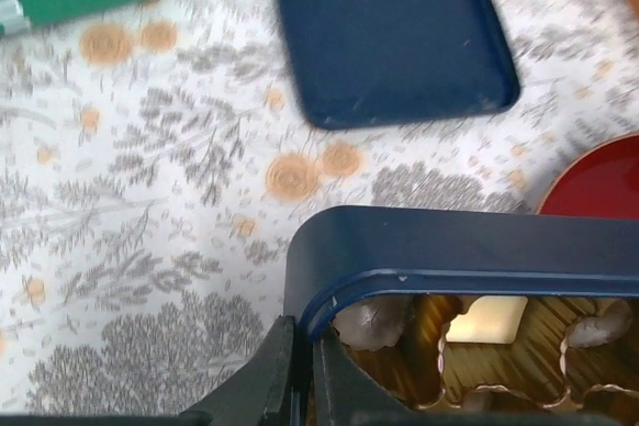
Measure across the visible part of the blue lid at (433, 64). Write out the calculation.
Actual span ~ 18.9 cm
Opposite edges: (291, 64), (513, 64)
Span in the image = 513 - 291 = 222 px
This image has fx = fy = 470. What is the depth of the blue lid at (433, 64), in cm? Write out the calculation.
Depth = focal length * actual span / span in the image = 470 * 18.9 / 222 = 40.0 cm
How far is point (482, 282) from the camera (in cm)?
12.2
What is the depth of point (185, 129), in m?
0.35
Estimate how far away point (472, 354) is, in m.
0.17
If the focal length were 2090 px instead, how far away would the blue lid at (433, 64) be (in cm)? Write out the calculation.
Depth = focal length * actual span / span in the image = 2090 * 18.9 / 222 = 177.9 cm
